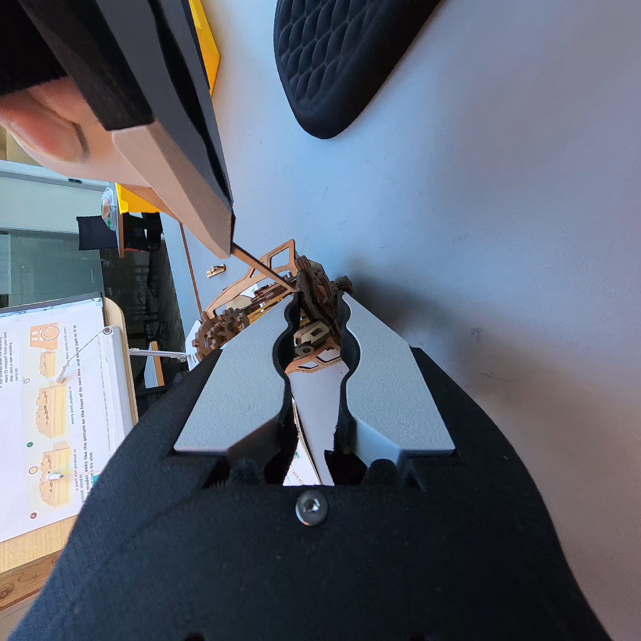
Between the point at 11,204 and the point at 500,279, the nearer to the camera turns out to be the point at 500,279.
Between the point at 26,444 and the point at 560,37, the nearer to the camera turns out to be the point at 560,37.
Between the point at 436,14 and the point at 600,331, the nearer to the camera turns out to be the point at 600,331.
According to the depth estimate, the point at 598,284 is 9.6 cm from the camera.
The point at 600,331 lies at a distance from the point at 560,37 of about 10.7 cm.
